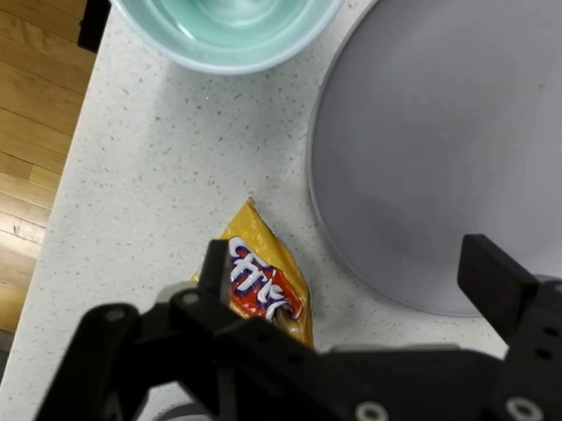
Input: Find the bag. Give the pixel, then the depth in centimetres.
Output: (261, 275), 30.1 centimetres
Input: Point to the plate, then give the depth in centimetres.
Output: (442, 147), 29.7 centimetres
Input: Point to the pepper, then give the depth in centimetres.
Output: I'd need a view that shows the pepper, and this one doesn't.
